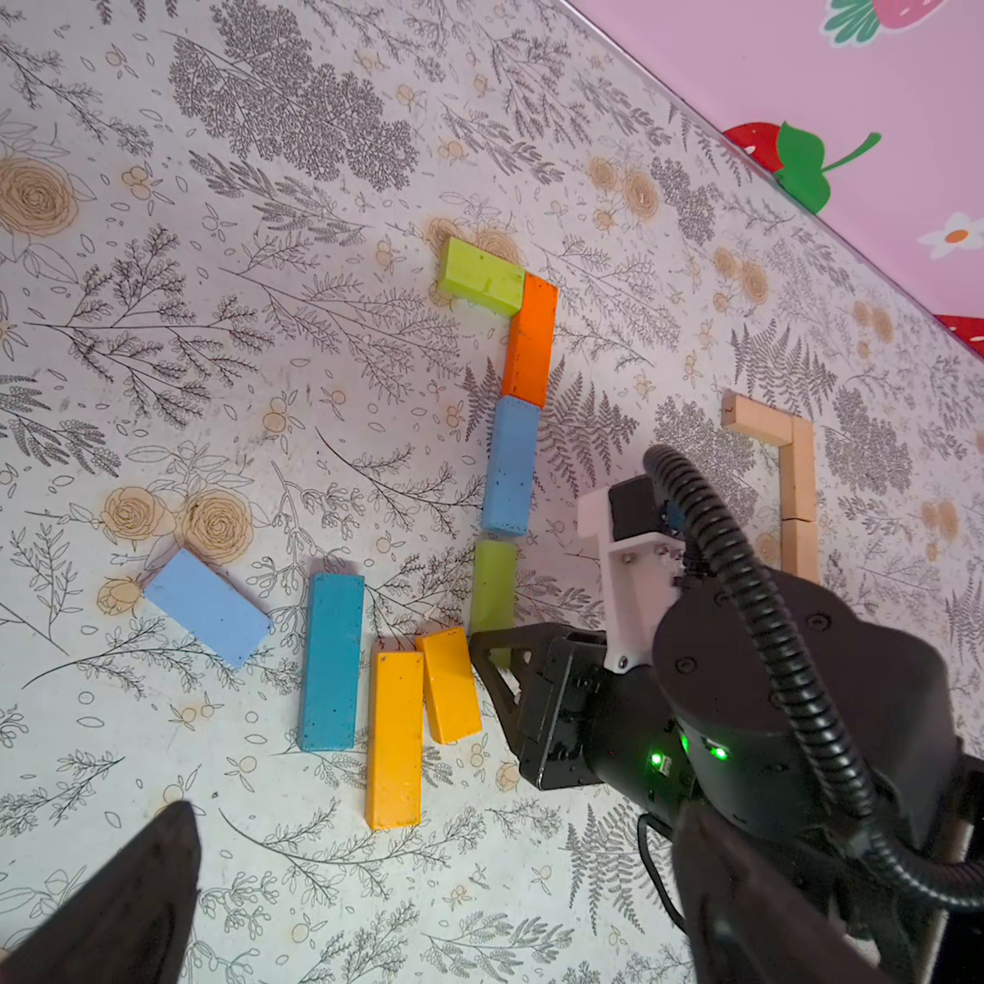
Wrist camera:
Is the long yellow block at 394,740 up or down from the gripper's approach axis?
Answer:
down
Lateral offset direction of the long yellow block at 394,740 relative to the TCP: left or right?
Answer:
left
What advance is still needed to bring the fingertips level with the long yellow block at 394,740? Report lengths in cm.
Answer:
16.1cm
